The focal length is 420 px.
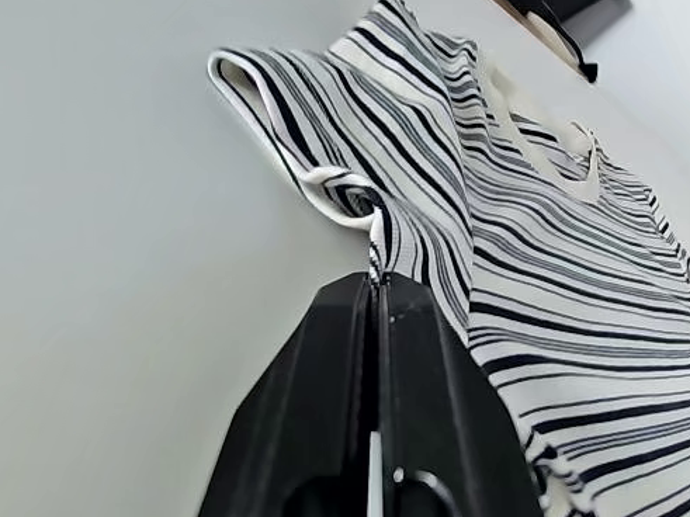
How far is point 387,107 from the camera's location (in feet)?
0.544

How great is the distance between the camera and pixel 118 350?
0.282 feet

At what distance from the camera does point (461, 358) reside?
65mm

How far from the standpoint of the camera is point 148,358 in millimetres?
88

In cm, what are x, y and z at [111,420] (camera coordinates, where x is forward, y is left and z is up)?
(8.0, 4.1, -2.9)

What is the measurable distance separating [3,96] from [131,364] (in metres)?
0.063

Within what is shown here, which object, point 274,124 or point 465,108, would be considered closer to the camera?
point 274,124

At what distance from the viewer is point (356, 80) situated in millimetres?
164

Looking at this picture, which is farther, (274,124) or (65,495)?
(274,124)

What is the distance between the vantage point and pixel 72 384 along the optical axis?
79 mm

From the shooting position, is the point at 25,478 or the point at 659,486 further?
the point at 659,486

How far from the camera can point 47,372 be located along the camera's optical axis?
3.07 inches

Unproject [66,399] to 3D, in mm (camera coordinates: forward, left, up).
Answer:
(78, 47, -24)

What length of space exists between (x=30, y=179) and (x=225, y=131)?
0.161 feet

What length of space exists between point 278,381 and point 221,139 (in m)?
0.081

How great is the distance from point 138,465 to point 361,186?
89 millimetres

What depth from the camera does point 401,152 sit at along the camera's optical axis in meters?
0.157

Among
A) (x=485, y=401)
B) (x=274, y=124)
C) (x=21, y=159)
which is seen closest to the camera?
(x=485, y=401)

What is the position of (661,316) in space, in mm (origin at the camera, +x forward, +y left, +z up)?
(247, -197, -36)

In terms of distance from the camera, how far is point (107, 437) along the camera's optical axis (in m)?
0.078

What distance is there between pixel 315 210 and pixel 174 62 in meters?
0.056

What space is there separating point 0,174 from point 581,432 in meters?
0.180

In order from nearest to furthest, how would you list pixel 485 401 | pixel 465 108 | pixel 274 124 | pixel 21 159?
pixel 485 401 < pixel 21 159 < pixel 274 124 < pixel 465 108
